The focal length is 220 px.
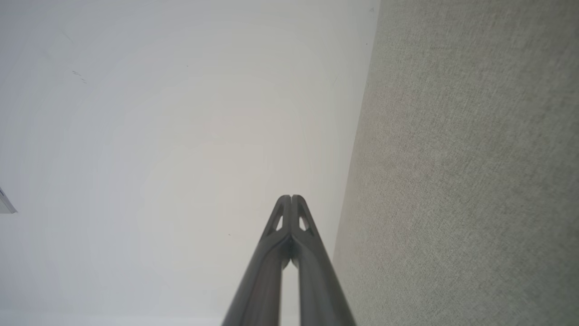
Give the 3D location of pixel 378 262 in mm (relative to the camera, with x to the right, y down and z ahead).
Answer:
(115, 127, 282)

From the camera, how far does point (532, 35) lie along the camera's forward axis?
0.343 ft

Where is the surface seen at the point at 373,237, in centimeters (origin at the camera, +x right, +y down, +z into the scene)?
(11.3, 10.0, 29.5)

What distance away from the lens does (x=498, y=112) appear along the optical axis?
0.12 metres

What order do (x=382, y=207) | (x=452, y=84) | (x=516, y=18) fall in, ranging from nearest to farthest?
(x=516, y=18), (x=452, y=84), (x=382, y=207)

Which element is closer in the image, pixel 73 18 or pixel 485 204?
pixel 485 204

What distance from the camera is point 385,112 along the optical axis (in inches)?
10.53

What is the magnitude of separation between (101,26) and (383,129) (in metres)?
0.53

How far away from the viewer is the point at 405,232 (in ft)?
0.71

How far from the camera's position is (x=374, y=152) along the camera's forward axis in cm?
29.6

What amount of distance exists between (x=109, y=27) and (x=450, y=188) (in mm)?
585

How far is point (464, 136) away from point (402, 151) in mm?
76

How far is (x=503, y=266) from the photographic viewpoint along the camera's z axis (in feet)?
0.40

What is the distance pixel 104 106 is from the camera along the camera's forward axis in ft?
1.49

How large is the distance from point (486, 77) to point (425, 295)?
17.7 centimetres

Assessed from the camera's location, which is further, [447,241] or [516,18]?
[447,241]

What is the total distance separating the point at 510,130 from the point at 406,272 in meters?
0.16

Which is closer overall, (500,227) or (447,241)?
(500,227)

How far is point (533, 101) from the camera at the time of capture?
0.11 meters

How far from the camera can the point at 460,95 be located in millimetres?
151

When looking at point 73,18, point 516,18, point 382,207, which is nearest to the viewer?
point 516,18

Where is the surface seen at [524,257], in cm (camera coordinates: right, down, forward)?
(12.5, 5.0, 11.1)

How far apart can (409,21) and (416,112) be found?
0.322 ft
